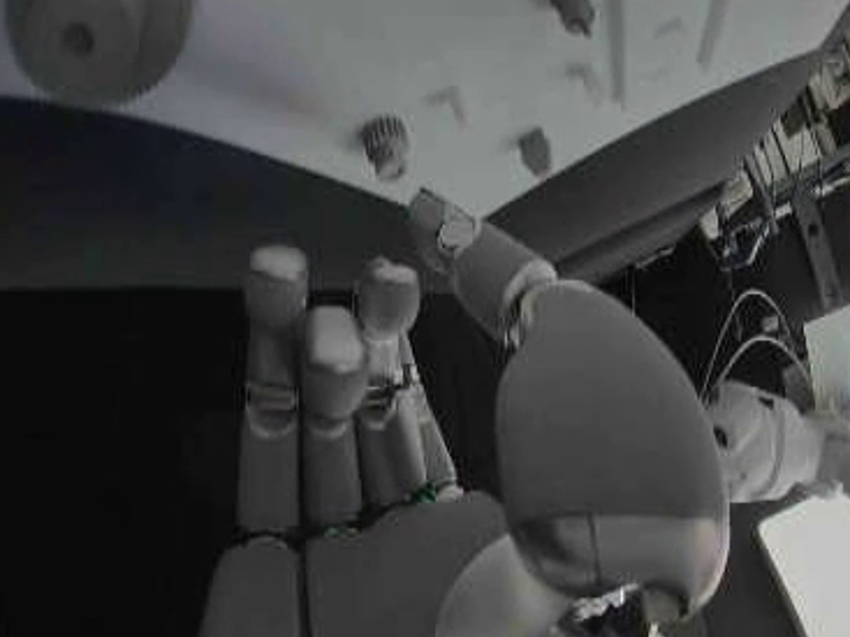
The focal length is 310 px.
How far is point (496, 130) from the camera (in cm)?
17.7
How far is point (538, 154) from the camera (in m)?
0.186
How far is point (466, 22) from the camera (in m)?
0.102
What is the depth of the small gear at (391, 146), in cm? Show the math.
Real size ≈ 2.1 cm
Opposite edges: (367, 159), (408, 138)
Apparent size = √((408 - 367)² + (159 - 138)²) = 46 px
Distance = focal length × real size / apparent size = 310 × 2.1 / 46 = 14.2 cm
